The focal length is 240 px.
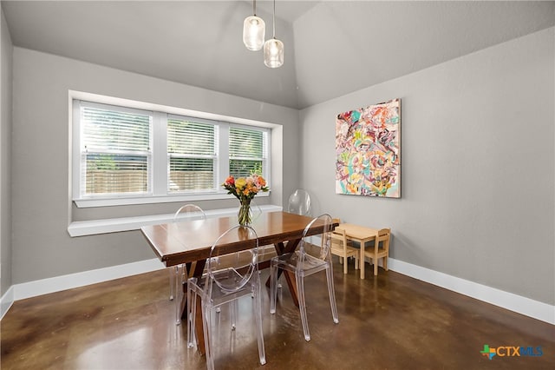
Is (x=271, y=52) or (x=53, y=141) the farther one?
(x=53, y=141)

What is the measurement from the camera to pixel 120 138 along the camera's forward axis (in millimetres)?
3312

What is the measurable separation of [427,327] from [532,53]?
2632 mm

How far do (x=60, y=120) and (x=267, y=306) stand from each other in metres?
2.98

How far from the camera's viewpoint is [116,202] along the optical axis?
10.7ft

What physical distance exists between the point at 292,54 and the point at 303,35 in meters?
0.37

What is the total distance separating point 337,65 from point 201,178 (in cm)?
272

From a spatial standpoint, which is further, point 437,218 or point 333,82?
point 333,82

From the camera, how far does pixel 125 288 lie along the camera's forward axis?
9.07ft

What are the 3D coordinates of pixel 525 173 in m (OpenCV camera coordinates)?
(2.32, -0.11, 2.28)

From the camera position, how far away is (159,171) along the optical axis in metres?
3.61

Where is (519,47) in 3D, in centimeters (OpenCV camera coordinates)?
(228, -129, 229)

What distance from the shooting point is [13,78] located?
2.45m

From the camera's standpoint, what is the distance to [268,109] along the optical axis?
172 inches

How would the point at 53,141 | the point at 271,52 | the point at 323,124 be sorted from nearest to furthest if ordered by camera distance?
1. the point at 271,52
2. the point at 53,141
3. the point at 323,124

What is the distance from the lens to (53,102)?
263 cm

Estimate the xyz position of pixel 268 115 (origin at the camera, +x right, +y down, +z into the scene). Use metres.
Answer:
(-0.16, -1.25, 4.36)

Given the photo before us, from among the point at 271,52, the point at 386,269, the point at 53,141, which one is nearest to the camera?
the point at 271,52

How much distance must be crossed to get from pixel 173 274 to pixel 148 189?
5.19ft

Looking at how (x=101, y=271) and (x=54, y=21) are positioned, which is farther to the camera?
(x=101, y=271)

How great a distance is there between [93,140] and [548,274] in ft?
16.6

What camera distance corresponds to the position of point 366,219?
3635mm

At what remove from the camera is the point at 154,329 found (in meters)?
2.05
